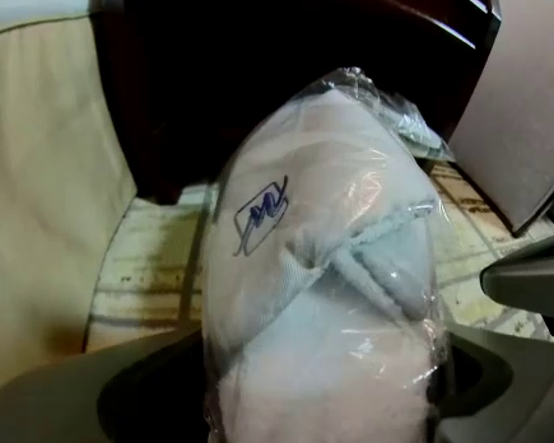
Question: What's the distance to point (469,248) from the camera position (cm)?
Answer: 27.3 centimeters, roughly.

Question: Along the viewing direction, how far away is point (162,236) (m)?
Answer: Depth: 0.270 meters.

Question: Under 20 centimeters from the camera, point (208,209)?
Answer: No

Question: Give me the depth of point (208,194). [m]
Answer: Point (208,194) sits about 0.334 meters away.

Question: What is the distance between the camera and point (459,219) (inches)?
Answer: It's roughly 13.1 inches from the lens.

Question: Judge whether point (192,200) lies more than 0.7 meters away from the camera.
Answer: No

